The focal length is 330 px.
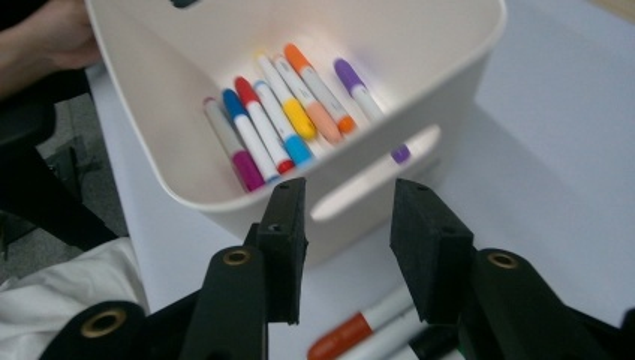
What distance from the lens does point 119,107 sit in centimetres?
37.9

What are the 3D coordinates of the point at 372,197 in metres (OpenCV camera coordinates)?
(0.032, 0.009, 0.190)

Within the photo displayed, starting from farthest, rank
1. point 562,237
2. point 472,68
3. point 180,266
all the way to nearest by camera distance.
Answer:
point 180,266 > point 562,237 > point 472,68

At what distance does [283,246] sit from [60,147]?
5.464 feet

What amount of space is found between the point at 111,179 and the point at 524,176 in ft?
4.420

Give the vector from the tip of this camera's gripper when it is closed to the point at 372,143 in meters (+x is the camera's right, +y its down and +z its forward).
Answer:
(0.014, -0.024, 0.025)

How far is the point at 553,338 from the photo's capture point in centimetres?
5.0

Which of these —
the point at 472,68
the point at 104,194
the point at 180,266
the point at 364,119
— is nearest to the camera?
the point at 472,68

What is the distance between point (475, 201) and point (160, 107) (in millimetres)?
238

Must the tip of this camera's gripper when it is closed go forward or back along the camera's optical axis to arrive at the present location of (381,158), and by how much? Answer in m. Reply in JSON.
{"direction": "forward", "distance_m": 0.042}

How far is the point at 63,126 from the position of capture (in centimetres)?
141.0

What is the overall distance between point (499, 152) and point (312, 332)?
0.669 feet

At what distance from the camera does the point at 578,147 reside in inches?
9.97

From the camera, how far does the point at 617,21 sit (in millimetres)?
299

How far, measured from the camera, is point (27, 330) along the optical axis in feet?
0.983

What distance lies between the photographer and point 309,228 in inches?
6.96

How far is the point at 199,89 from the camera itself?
333 millimetres

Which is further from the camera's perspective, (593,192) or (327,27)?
(327,27)

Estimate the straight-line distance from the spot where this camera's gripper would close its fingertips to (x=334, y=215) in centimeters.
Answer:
6.8

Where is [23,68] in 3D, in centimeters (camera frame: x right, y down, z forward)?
(-32.1, -12.4, 35.3)

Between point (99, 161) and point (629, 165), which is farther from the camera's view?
point (99, 161)

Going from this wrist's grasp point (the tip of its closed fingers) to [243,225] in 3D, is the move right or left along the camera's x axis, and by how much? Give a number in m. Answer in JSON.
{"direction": "left", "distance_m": 0.041}

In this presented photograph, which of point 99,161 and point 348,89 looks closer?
point 348,89

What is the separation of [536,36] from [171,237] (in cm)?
38.9

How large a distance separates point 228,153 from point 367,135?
195 millimetres

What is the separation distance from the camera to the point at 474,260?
0.234 feet

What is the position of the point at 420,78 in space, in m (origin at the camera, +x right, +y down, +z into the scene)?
(0.079, -0.078, 0.248)
